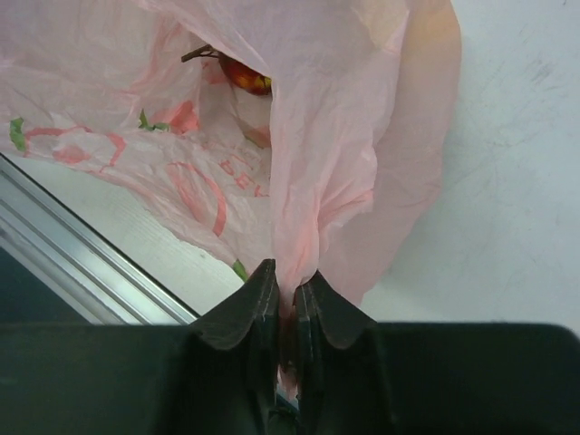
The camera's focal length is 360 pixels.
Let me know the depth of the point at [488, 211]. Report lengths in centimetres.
38.7 cm
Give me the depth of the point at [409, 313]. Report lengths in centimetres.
39.3 cm
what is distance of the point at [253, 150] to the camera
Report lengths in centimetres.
39.1 cm
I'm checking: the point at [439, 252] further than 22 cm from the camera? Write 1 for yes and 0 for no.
1
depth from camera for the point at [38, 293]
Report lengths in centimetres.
43.9 cm
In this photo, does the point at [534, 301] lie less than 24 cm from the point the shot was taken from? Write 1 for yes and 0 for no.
0
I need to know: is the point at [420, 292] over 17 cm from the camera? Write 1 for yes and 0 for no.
1
